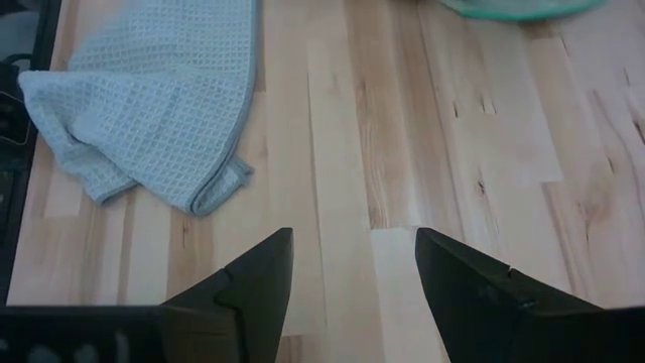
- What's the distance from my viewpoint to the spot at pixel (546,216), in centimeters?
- About 27.9 cm
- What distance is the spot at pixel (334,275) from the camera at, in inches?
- About 10.8 in
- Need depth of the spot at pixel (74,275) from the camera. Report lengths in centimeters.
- About 28.4 cm
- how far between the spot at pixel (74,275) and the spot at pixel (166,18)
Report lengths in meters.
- About 0.267 m
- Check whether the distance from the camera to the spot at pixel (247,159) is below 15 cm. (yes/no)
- No
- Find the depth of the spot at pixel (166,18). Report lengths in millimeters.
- About 341 mm
